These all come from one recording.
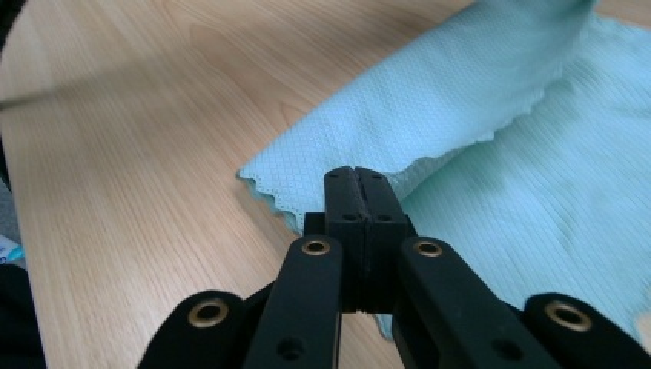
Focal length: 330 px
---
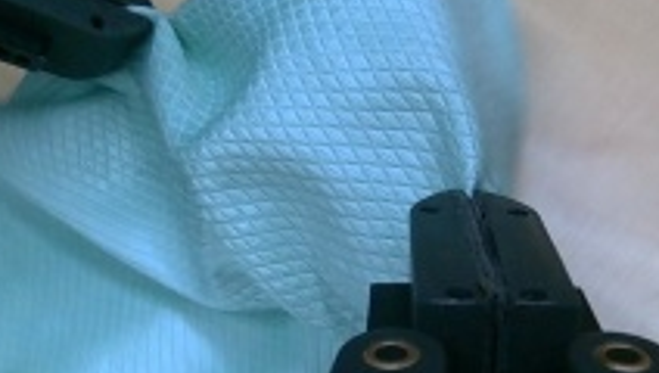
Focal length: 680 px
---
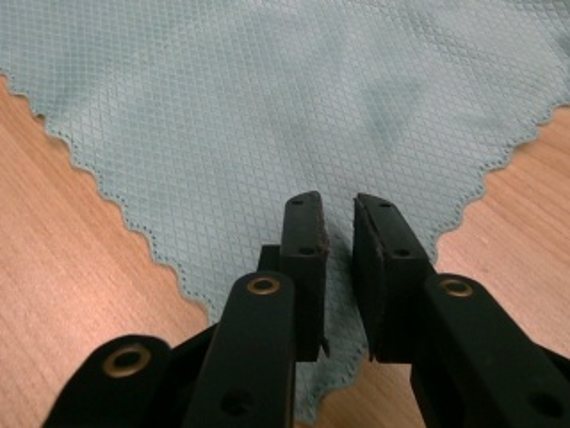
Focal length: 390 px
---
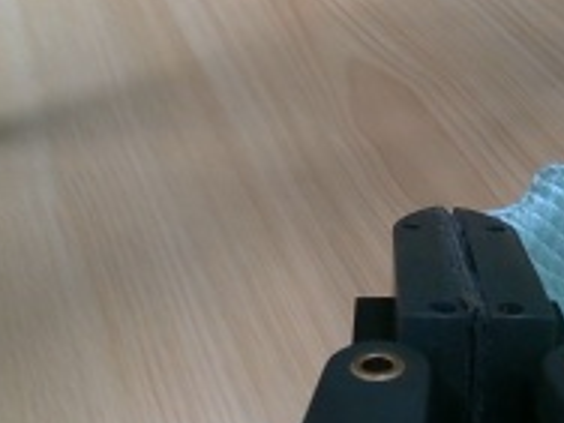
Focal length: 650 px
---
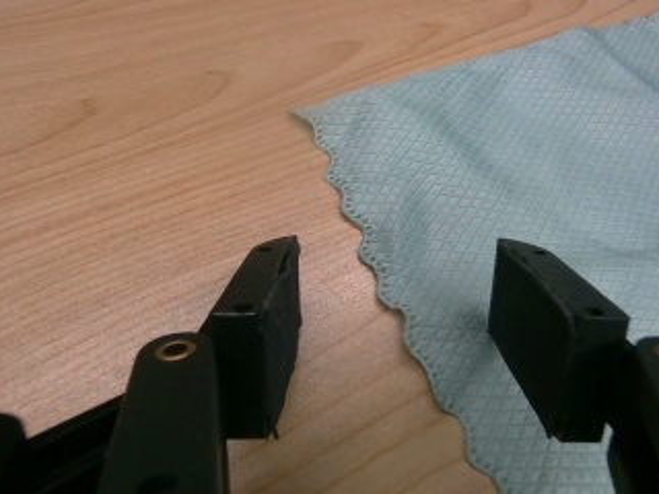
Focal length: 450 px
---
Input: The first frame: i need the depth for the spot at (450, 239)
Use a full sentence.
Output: The distance from the camera to the spot at (450, 239) is 13.5 centimetres.
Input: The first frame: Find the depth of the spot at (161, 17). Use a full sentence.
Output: The camera is separated from the spot at (161, 17) by 26.8 centimetres.
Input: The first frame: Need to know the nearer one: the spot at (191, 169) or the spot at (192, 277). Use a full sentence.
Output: Depth-wise, of the spot at (191, 169) and the spot at (192, 277), the nearer is the spot at (192, 277).
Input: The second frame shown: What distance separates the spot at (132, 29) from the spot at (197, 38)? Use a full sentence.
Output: Measured point to point, the spot at (132, 29) and the spot at (197, 38) are 1.6 centimetres apart.
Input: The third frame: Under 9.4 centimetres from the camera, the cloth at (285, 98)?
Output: no
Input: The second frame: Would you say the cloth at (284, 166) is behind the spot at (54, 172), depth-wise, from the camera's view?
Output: no
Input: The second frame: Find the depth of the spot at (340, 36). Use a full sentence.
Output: The camera is separated from the spot at (340, 36) by 11.3 centimetres.
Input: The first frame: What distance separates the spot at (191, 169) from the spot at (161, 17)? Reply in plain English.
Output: Straight-line distance, the spot at (191, 169) to the spot at (161, 17): 17.4 centimetres.
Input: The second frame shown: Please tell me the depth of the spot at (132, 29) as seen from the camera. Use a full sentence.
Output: The estimated depth of the spot at (132, 29) from the camera is 15.7 centimetres.
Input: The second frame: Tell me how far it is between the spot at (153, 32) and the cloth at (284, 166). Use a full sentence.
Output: Measured in 3D, the distance from the spot at (153, 32) to the cloth at (284, 166) is 6.2 centimetres.
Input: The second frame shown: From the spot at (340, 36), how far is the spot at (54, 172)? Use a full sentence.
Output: The real-world distance between the spot at (340, 36) and the spot at (54, 172) is approximately 10.7 centimetres.
